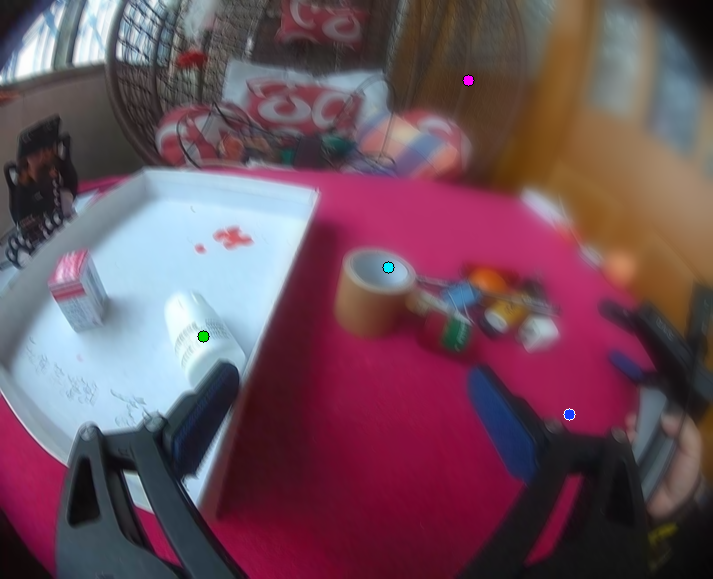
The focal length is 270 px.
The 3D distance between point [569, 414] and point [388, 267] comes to 210 millimeters.
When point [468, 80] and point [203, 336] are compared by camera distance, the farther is point [468, 80].
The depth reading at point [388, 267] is 202 millimeters.
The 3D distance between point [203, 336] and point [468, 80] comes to 922 millimeters.
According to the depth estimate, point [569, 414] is 167 millimeters from the camera.
